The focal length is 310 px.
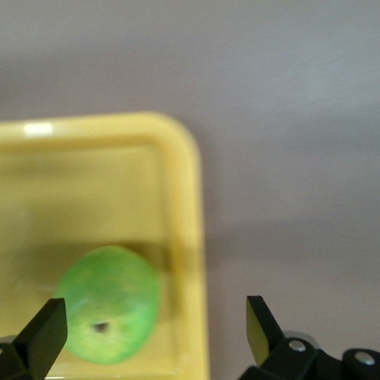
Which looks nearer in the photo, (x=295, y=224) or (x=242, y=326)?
(x=295, y=224)

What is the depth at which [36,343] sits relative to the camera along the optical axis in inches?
4.52

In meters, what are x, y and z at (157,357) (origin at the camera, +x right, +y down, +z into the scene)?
(-0.030, 0.155, 0.280)

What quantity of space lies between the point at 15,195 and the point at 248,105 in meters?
0.20

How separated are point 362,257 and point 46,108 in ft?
0.94

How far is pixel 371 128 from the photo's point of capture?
0.785 feet

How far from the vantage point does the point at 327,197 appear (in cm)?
25.2

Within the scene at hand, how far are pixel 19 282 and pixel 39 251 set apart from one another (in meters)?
0.04

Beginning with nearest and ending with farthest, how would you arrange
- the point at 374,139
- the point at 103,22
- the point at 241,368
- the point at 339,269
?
the point at 103,22 < the point at 374,139 < the point at 339,269 < the point at 241,368

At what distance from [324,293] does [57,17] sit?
0.31 metres

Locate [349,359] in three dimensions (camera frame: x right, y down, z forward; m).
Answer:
(0.050, 0.054, 0.098)

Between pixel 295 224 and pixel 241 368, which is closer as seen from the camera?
pixel 295 224

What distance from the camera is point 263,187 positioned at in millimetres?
249

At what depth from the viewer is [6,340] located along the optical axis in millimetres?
112

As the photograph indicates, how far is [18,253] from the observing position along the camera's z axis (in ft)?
0.84

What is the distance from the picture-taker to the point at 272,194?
0.25 metres

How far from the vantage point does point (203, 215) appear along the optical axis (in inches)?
9.97
